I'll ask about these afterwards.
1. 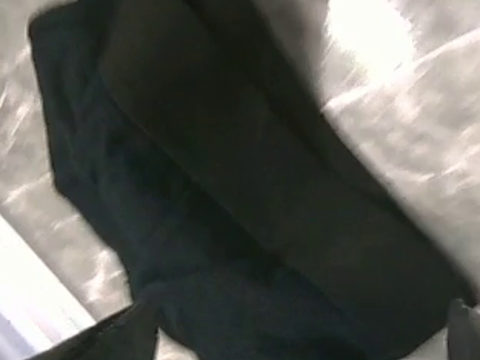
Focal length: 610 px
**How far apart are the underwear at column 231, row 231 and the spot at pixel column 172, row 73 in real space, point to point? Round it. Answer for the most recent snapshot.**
roughly 6 cm

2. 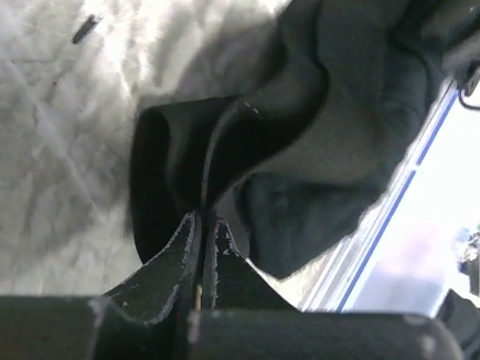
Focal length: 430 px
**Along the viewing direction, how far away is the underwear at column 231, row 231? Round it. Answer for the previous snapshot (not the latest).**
roughly 23 cm

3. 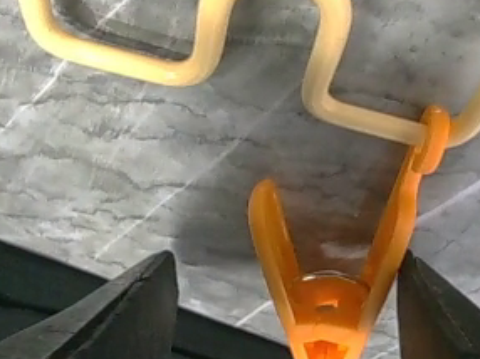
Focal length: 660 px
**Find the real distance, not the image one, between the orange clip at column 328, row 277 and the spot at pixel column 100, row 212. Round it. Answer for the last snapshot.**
roughly 5 cm

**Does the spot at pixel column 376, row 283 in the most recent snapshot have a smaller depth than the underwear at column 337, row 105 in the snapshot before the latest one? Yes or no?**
yes

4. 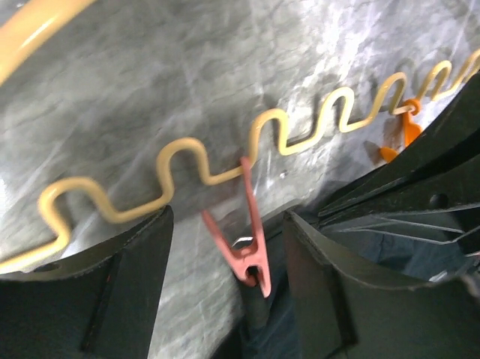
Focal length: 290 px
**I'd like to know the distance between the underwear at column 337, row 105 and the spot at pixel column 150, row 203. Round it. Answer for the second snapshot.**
roughly 8 cm

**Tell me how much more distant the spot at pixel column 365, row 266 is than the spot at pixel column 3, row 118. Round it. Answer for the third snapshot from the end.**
roughly 27 cm

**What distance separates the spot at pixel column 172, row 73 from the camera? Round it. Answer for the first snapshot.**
roughly 21 cm

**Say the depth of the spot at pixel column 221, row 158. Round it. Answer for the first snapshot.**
roughly 22 cm

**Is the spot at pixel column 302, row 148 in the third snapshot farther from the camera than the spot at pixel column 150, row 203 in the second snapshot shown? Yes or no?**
no

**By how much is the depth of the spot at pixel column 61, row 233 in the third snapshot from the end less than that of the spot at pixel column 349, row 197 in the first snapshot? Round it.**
8 cm

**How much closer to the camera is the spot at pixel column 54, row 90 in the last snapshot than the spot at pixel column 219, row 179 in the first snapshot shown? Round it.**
12 cm

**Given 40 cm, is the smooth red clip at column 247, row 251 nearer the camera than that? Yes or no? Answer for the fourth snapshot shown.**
yes

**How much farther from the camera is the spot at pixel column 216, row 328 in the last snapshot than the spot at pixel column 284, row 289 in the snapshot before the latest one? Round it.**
7 cm

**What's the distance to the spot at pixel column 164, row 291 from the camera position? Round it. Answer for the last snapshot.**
roughly 17 cm

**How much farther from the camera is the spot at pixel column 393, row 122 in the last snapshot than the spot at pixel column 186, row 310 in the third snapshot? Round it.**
5 cm

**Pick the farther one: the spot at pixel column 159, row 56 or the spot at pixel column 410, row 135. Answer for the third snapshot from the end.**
the spot at pixel column 410, row 135

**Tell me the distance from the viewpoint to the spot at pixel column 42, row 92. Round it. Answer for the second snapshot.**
roughly 12 cm

